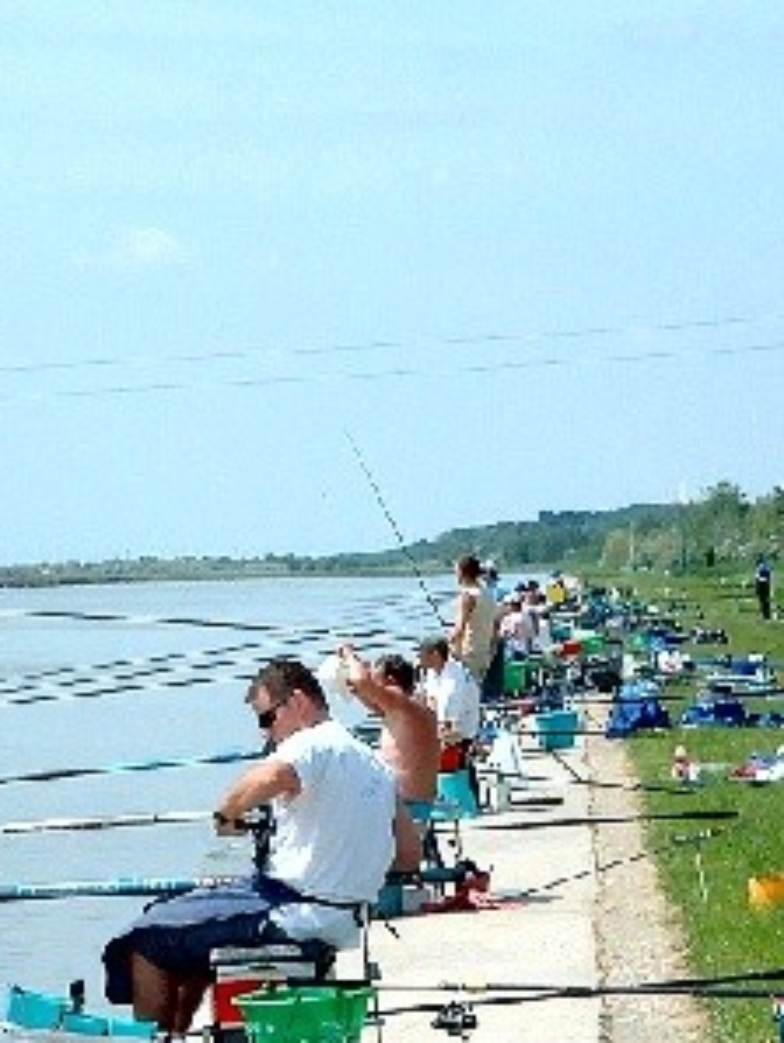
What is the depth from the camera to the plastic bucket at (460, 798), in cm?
2120.3
